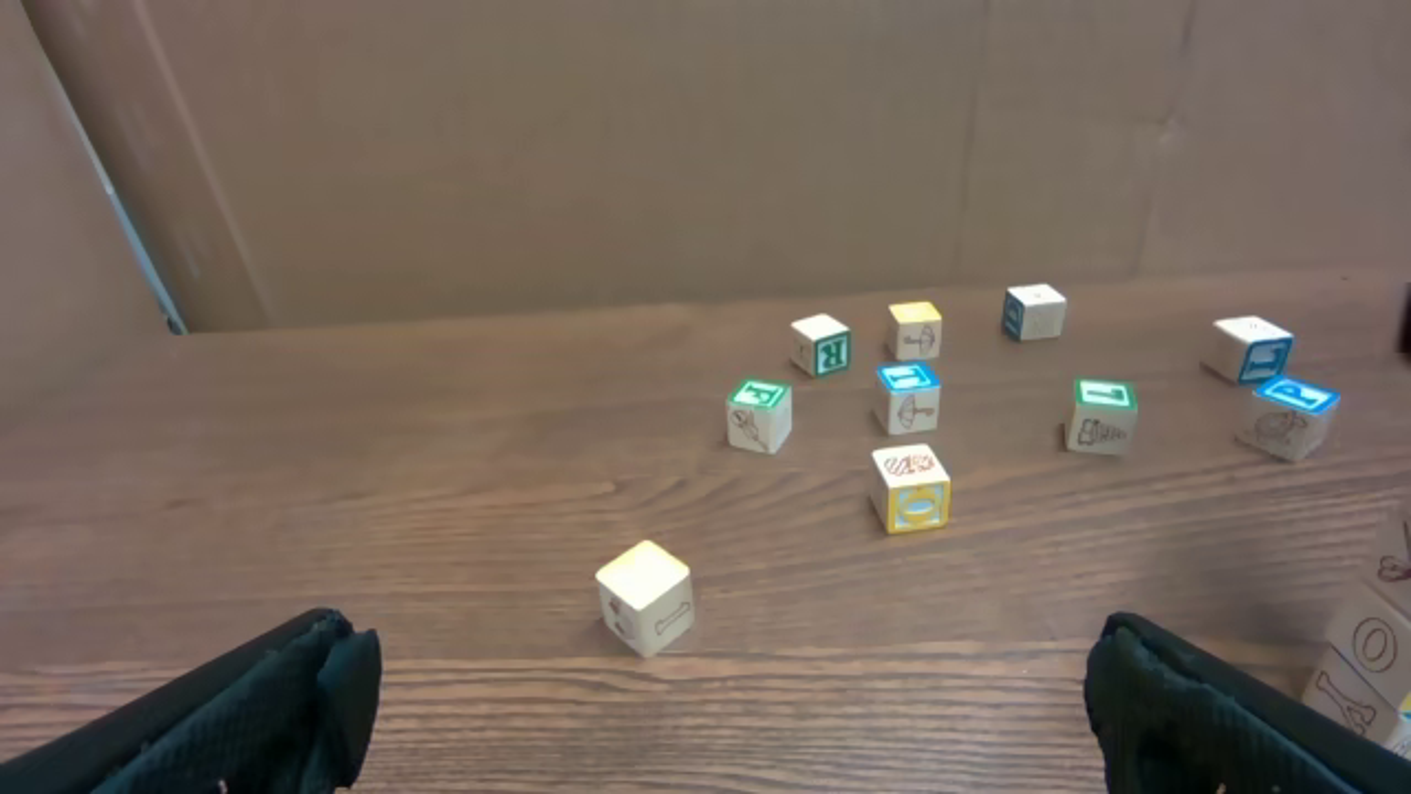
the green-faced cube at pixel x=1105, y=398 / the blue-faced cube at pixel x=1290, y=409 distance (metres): 0.089
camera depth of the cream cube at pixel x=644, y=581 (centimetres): 29.7
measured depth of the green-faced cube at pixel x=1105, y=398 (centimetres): 38.5
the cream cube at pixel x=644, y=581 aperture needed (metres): 0.041
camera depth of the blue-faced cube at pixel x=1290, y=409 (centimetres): 36.6
